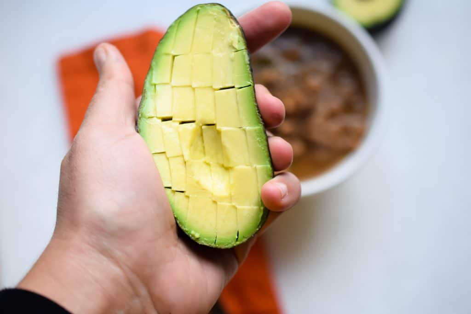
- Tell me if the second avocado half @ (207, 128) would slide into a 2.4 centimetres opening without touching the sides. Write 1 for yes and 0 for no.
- 0
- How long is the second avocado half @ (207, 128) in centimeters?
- 11.3 centimetres
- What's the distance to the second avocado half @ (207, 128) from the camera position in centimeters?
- 31.2 centimetres
